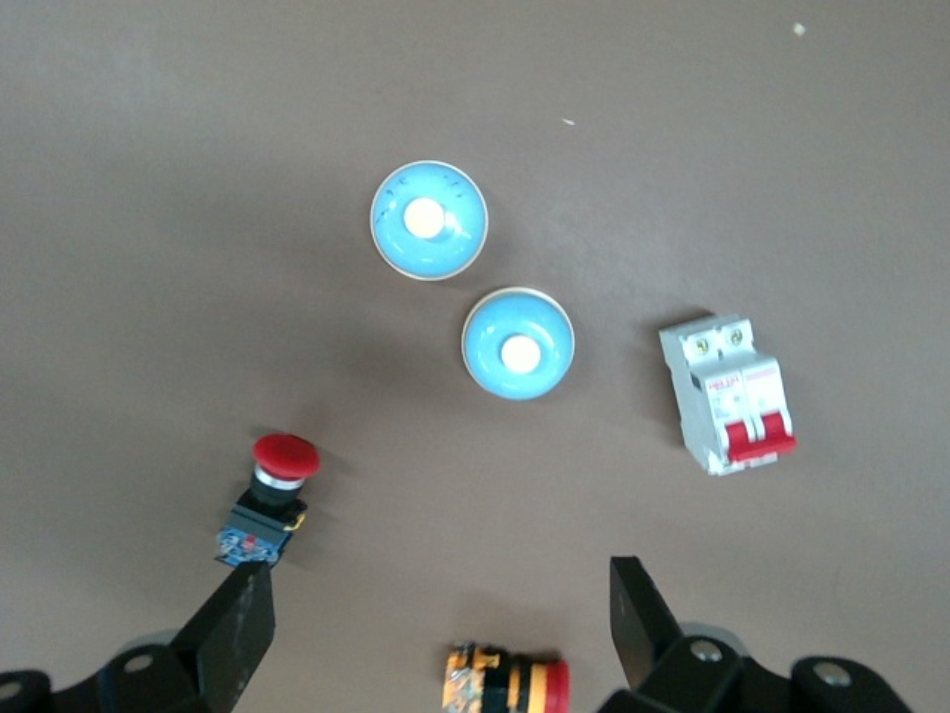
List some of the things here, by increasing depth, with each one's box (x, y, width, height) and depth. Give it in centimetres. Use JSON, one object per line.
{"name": "white circuit breaker", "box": [661, 316, 136, 159], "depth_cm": 26.9}
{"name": "blue round disc", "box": [371, 160, 117, 121], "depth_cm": 28.1}
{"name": "blue round disc", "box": [462, 287, 112, 113], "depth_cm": 29.2}
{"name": "red emergency stop button", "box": [252, 434, 67, 47], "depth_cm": 32.4}
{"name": "orange and black cylinder", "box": [442, 642, 128, 71], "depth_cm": 34.5}

